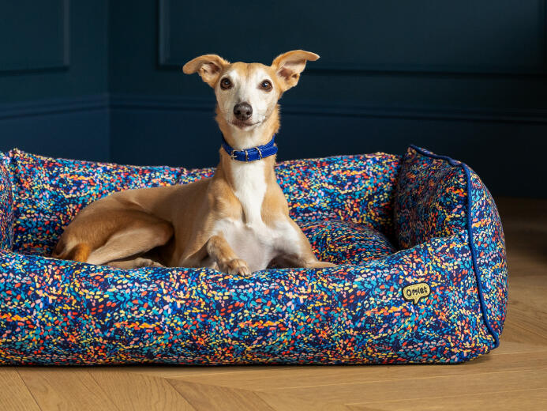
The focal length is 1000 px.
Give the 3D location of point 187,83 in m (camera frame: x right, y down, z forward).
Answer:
(-0.47, -0.66, 5.43)

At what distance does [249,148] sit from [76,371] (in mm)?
715

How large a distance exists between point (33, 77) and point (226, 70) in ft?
9.73

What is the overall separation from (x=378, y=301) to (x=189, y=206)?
74cm

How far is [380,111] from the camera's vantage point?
5.10m

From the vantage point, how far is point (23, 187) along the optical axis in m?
3.17

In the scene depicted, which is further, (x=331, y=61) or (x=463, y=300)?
(x=331, y=61)

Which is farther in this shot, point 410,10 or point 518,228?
point 410,10

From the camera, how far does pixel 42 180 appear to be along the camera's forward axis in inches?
126

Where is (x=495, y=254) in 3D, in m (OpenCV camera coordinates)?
(0.53, 0.12, 2.42)

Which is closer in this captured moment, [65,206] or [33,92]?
[65,206]

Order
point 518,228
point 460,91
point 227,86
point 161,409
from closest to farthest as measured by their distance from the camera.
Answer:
point 161,409
point 227,86
point 518,228
point 460,91

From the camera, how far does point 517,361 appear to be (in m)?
2.35

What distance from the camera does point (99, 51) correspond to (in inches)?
219

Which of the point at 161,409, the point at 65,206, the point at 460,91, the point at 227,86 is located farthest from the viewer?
the point at 460,91

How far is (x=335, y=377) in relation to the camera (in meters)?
2.20

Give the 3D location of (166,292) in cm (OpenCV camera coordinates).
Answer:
(-23, 18, 212)

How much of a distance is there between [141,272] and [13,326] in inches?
11.8

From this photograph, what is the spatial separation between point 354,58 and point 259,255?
106 inches

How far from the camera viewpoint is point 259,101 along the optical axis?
239cm

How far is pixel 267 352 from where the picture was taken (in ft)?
7.21

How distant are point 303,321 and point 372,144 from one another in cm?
308

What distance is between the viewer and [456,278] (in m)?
2.28
